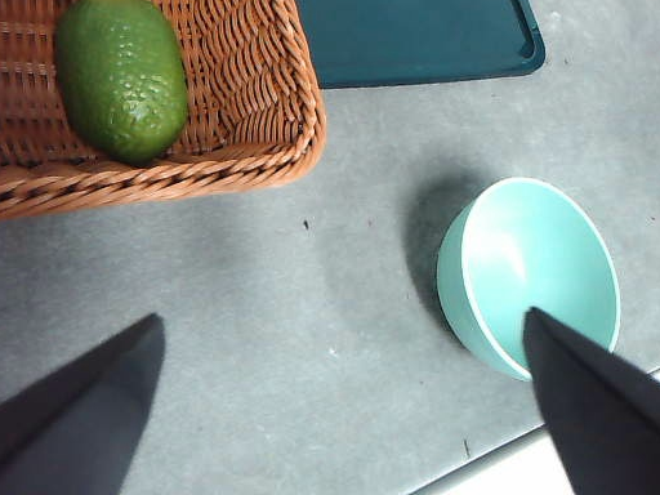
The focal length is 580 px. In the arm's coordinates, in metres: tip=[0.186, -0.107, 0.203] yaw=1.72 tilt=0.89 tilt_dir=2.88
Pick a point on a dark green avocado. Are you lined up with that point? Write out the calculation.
Dark green avocado: pixel (121, 72)
Spot straight below the gripper: (172, 403)
Error right in the picture ≈ -0.050 m
Error up in the picture ≈ 0.126 m
Picture right, in the arm's axes = (cos(yaw), sin(yaw)) = (cos(1.72), sin(1.72)) = (-0.149, 0.989)
Picture up, in the arm's axes = (-sin(yaw), cos(yaw)) = (-0.989, -0.149)
Move = error right × picture right + error up × picture up = -0.050 × (-0.149, 0.989) + 0.126 × (-0.989, -0.149) = (-0.117, -0.068) m
Target = tip + move = (0.186, -0.107) + (-0.117, -0.068) = (0.069, -0.175) m
Length of the move = √((-0.117)² + (-0.068)²) = 0.135 m
Lined up (within 0.02 m)? 0.135 ≥ 0.02, so no
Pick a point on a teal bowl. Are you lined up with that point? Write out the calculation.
Teal bowl: pixel (530, 277)
Spot straight below the gripper: (172, 403)
Error right in the picture ≈ 0.236 m
Error up in the picture ≈ 0.089 m
Picture right, in the arm's axes = (cos(yaw), sin(yaw)) = (cos(1.72), sin(1.72)) = (-0.149, 0.989)
Picture up, in the arm's axes = (-sin(yaw), cos(yaw)) = (-0.989, -0.149)
Move = error right × picture right + error up × picture up = 0.236 × (-0.149, 0.989) + 0.089 × (-0.989, -0.149) = (-0.123, 0.220) m
Target = tip + move = (0.186, -0.107) + (-0.123, 0.220) = (0.063, 0.113) m
Length of the move = √((-0.123)² + 0.220²) = 0.252 m
Lined up (within 0.02 m)? 0.252 ≥ 0.02, so no
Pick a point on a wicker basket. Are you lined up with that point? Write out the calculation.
Wicker basket: pixel (262, 70)
Spot straight below the gripper: (172, 403)
Error right in the picture ≈ 0.017 m
Error up in the picture ≈ 0.159 m
Picture right, in the arm's axes = (cos(yaw), sin(yaw)) = (cos(1.72), sin(1.72)) = (-0.149, 0.989)
Picture up, in the arm's axes = (-sin(yaw), cos(yaw)) = (-0.989, -0.149)
Move = error right × picture right + error up × picture up = 0.017 × (-0.149, 0.989) + 0.159 × (-0.989, -0.149) = (-0.160, -0.007) m
Target = tip + move = (0.186, -0.107) + (-0.160, -0.007) = (0.026, -0.114) m
Length of the move = √((-0.160)² + (-0.007)²) = 0.160 m
Lined up (within 0.02 m)? 0.160 ≥ 0.02, so no
